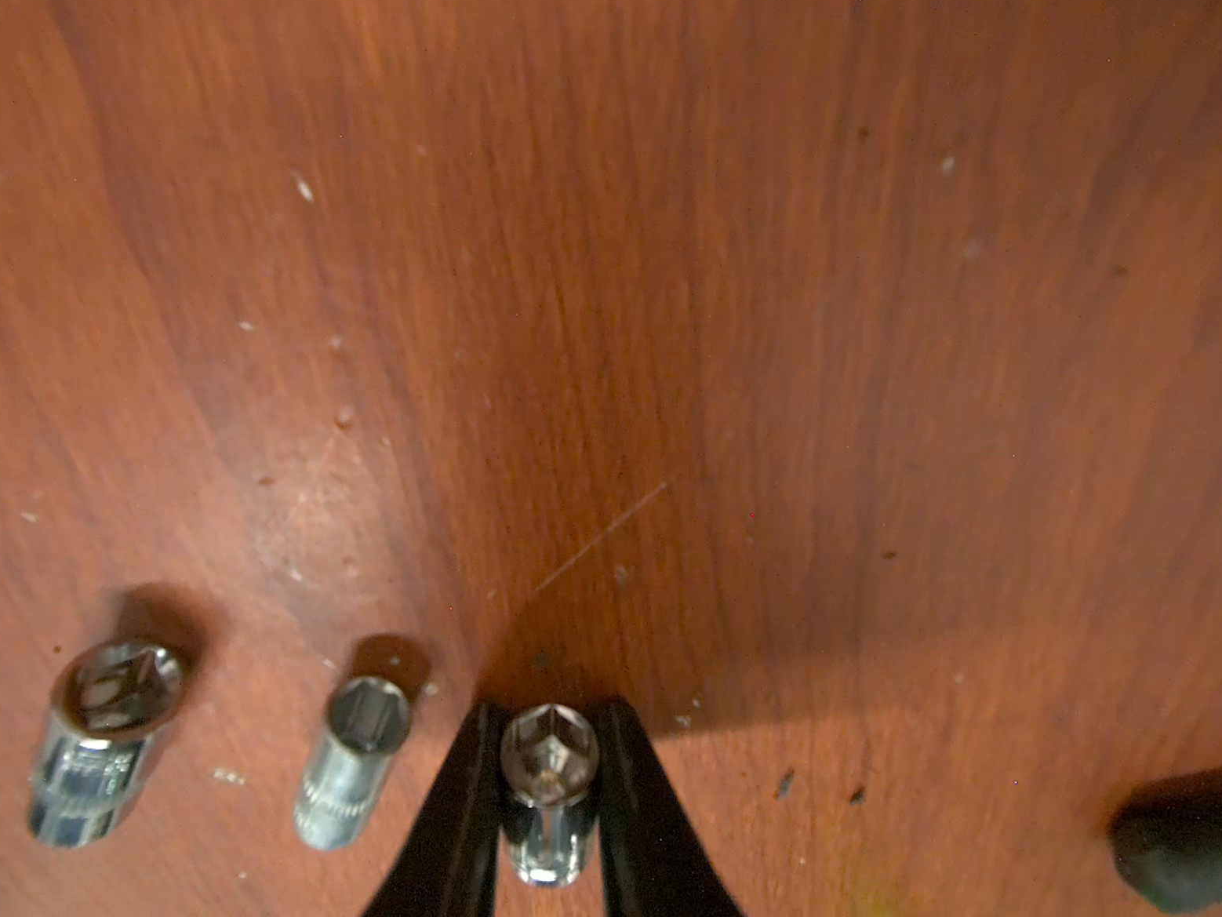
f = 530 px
Prompt: To pick up the small chrome socket at pixel (367, 718), how wide is it across, in centimetres?
Response: 1.1

Prompt: The small chrome socket at pixel (367, 718) is how far from the camera, in centimetres?
Response: 8.2

